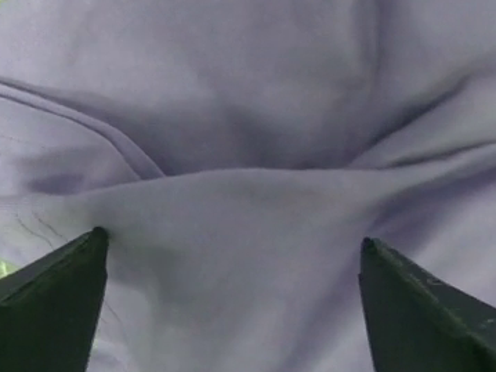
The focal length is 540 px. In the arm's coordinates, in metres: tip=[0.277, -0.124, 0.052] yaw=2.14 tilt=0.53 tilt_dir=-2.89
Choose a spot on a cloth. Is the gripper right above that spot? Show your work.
Cloth: pixel (228, 123)
Going straight down, the gripper lands at: (228, 233)
Error right in the picture ≈ 0.004 m
Error up in the picture ≈ 0.025 m
Picture right, in the arm's axes = (cos(yaw), sin(yaw)) = (cos(2.14), sin(2.14)) = (-0.539, 0.842)
Picture up, in the arm's axes = (-sin(yaw), cos(yaw)) = (-0.842, -0.539)
Move = error right × picture right + error up × picture up = 0.004 × (-0.539, 0.842) + 0.025 × (-0.842, -0.539) = (-0.023, -0.010) m
Target = tip + move = (0.277, -0.124) + (-0.023, -0.010) = (0.254, -0.134) m
Distance to move = √((-0.023)² + (-0.010)²) = 0.025 m
Lined up (within 0.02 m)? 0.025 ≥ 0.02, so no
